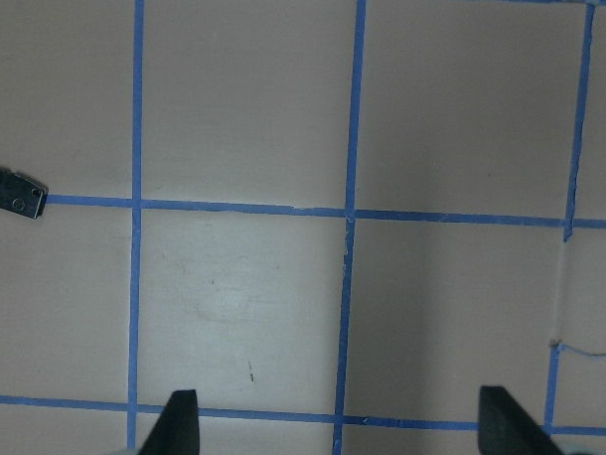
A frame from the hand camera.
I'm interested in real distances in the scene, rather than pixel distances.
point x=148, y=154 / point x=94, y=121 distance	69 millimetres
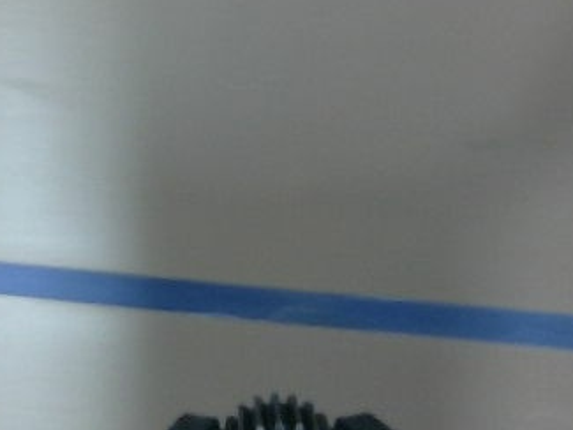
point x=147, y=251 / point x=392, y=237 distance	65 millimetres
